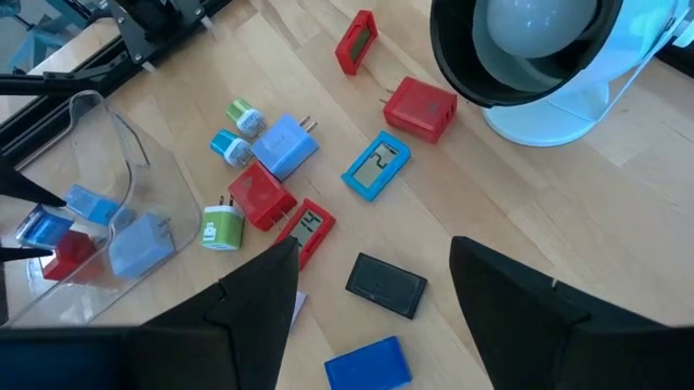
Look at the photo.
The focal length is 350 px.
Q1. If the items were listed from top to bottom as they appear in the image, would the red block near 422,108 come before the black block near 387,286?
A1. yes

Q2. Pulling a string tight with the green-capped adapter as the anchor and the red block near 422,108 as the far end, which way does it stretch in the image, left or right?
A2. right

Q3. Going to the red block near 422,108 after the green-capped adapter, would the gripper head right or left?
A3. right

